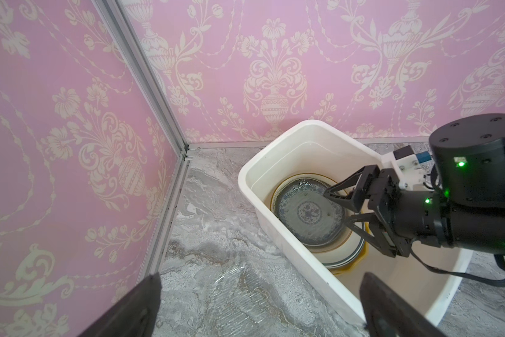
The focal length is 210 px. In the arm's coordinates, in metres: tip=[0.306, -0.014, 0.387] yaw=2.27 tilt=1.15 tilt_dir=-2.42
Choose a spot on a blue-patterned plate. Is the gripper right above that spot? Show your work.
Blue-patterned plate: pixel (306, 212)
Going straight down, the gripper lands at: (268, 333)
Gap right in the image ≈ 0.091 m
Gap up in the image ≈ 0.195 m
Image right, in the arm's axes = (cos(yaw), sin(yaw)) = (cos(2.27), sin(2.27)) = (-0.644, 0.765)
Image up, in the arm's axes = (-sin(yaw), cos(yaw)) = (-0.765, -0.644)
Move = gap right × image right + gap up × image up = 0.091 × (-0.644, 0.765) + 0.195 × (-0.765, -0.644) = (-0.208, -0.056) m
Target = tip + move = (0.306, -0.014) + (-0.208, -0.056) = (0.098, -0.070) m
Distance to move = √((-0.208)² + (-0.056)²) = 0.215 m
Lined up (within 0.02 m)? 0.215 ≥ 0.02, so no
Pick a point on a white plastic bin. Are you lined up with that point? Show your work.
White plastic bin: pixel (312, 149)
Going straight down, the gripper lands at: (268, 333)
Gap right in the image ≈ 0.115 m
Gap up in the image ≈ 0.314 m
Image right, in the arm's axes = (cos(yaw), sin(yaw)) = (cos(2.27), sin(2.27)) = (-0.644, 0.765)
Image up, in the arm's axes = (-sin(yaw), cos(yaw)) = (-0.765, -0.644)
Move = gap right × image right + gap up × image up = 0.115 × (-0.644, 0.765) + 0.314 × (-0.765, -0.644) = (-0.314, -0.114) m
Target = tip + move = (0.306, -0.014) + (-0.314, -0.114) = (-0.008, -0.128) m
Distance to move = √((-0.314)² + (-0.114)²) = 0.334 m
Lined up (within 0.02 m)? 0.334 ≥ 0.02, so no
